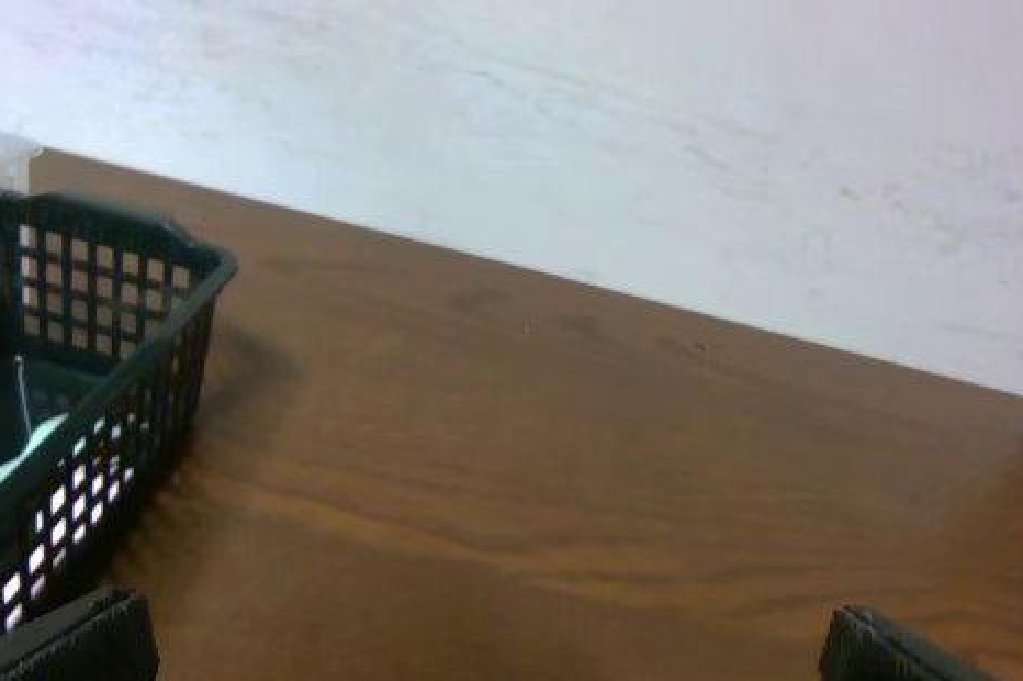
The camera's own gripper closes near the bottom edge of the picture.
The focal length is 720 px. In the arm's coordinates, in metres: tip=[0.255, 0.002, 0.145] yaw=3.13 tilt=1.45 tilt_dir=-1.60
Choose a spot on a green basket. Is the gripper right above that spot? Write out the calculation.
Green basket: at (115, 330)
Where the gripper would land: below the image
Offset right in the image ~ -0.161 m
Offset up in the image ~ 0.241 m
Image right, in the arm's axes = (cos(yaw), sin(yaw)) = (cos(3.13), sin(3.13)) = (-1.000, 0.012)
Image up, in the arm's axes = (-sin(yaw), cos(yaw)) = (-0.012, -1.000)
Move = offset right * image right + offset up * image up = -0.161 * (-1.000, 0.012) + 0.241 * (-0.012, -1.000) = (0.158, -0.243) m
Goal = tip + move = (0.255, 0.002) + (0.158, -0.243) = (0.413, -0.241) m
Distance to move = sqrt(0.158**2 + (-0.243)**2) = 0.290 m
Lined up (within 0.02 m)? 0.290 >= 0.02, so no
